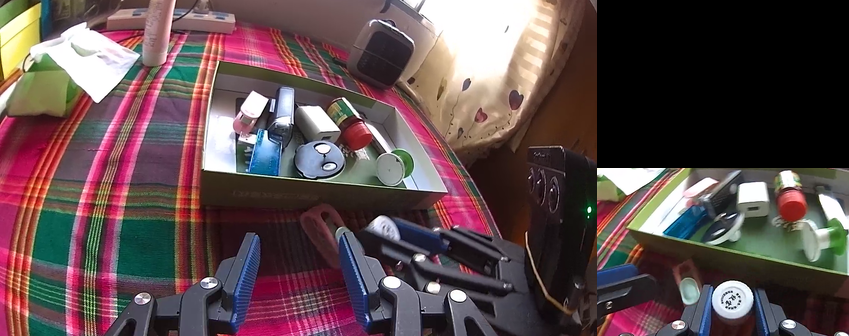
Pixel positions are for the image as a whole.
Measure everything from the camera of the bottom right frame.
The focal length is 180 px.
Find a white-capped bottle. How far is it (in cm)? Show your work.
Location: (732, 299)
Edge pixels: (722, 319), (742, 282)
Span in the image = sqrt((742 - 722)**2 + (319 - 282)**2) = 42 px
Actual span ~ 2.7 cm
Depth = focal length * actual span / span in the image = 180 * 2.7 / 42 = 11.6 cm
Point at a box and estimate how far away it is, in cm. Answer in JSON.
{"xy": [761, 260], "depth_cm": 11.8}
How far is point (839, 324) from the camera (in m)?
0.108
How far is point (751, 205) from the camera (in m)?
0.182
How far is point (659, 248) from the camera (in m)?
0.169
